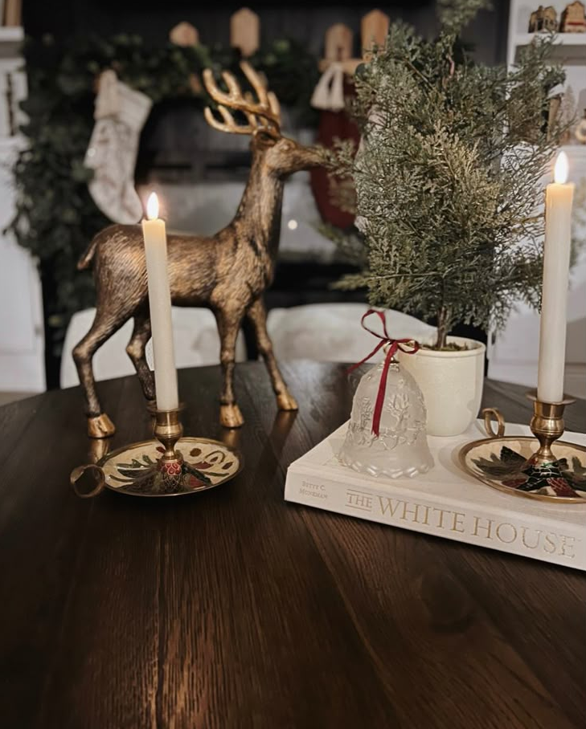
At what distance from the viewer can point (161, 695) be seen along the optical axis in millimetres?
434

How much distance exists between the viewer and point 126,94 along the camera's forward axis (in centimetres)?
285

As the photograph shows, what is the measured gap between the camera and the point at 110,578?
0.57 meters

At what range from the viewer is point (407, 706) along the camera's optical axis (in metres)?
0.42

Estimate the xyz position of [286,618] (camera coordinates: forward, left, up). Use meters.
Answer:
(0.51, 0.01, -0.21)

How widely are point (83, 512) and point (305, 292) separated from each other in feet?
8.79

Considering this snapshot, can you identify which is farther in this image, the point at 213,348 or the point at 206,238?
the point at 213,348

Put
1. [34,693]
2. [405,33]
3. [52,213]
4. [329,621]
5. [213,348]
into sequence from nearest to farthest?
[34,693], [329,621], [405,33], [213,348], [52,213]

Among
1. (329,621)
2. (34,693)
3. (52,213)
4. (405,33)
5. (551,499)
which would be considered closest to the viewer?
(34,693)

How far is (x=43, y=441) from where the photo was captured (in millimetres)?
933

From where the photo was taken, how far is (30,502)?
731 mm

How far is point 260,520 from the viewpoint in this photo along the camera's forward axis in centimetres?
68

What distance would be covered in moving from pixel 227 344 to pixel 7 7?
116 inches

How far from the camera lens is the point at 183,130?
124 inches

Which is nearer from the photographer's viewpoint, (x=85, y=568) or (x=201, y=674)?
(x=201, y=674)

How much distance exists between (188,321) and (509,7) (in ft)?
7.43

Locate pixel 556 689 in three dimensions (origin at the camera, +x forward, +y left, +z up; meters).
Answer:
(0.43, -0.18, -0.23)

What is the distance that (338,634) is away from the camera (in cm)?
49

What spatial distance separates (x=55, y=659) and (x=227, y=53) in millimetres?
2915

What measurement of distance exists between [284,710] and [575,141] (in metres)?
3.05

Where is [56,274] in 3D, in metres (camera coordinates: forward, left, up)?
(3.07, 1.17, 0.45)

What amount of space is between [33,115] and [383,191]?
2.64 m

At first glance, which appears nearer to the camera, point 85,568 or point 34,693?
point 34,693
